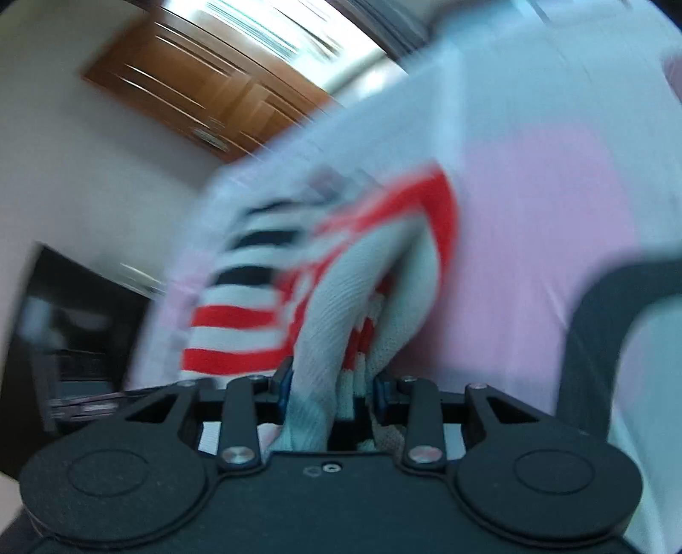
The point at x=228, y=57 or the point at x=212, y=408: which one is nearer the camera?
The point at x=212, y=408.

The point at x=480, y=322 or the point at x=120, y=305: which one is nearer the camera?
The point at x=480, y=322.

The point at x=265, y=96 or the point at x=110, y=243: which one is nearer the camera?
The point at x=110, y=243.

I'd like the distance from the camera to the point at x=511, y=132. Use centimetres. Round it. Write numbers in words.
Seventeen centimetres.

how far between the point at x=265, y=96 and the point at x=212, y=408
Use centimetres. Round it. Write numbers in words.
Two hundred twenty-four centimetres.

